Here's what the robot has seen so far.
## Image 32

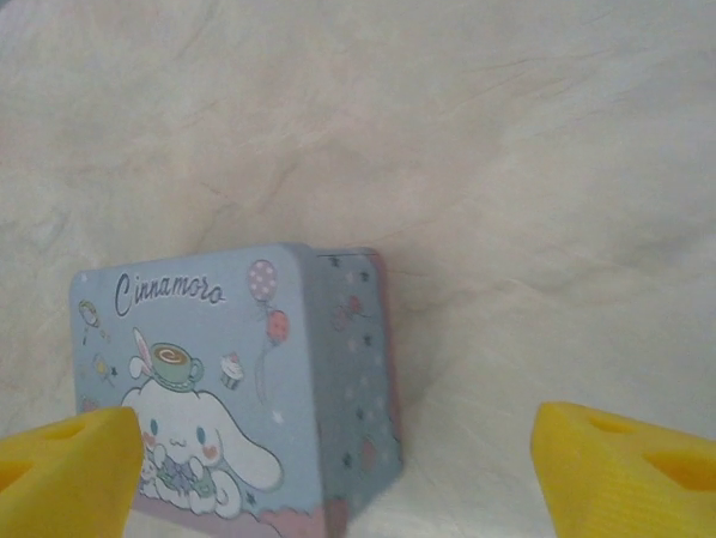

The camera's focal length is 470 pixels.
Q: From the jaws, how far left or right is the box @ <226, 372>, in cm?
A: left by 4.6 cm
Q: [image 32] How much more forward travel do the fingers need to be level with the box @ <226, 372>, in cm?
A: 9.3 cm
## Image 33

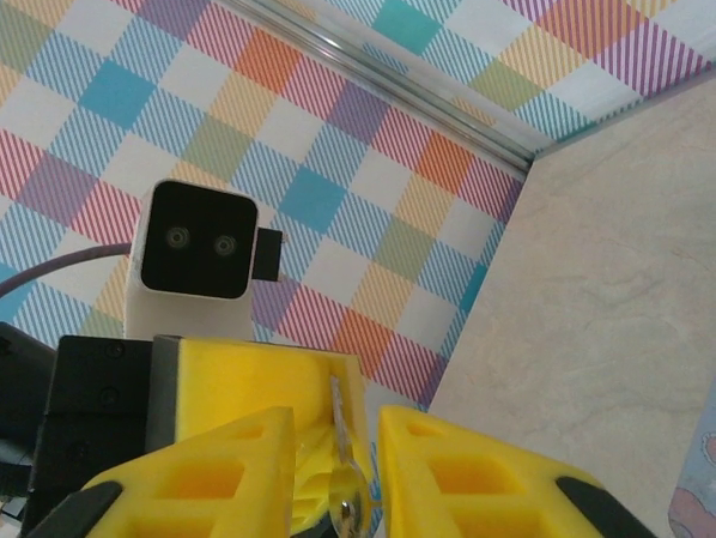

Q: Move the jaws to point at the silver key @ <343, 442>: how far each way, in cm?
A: right by 0.2 cm, then down by 0.5 cm
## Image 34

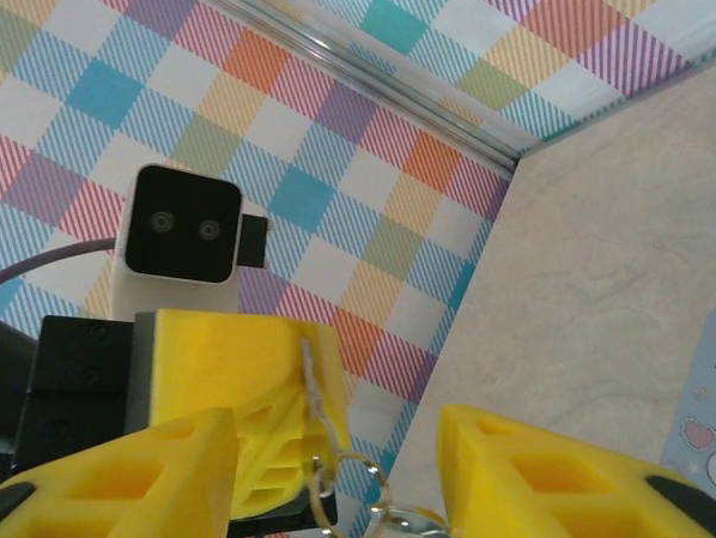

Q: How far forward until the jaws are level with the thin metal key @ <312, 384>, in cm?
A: 0.9 cm
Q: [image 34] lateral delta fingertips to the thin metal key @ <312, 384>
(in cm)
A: left by 0.5 cm
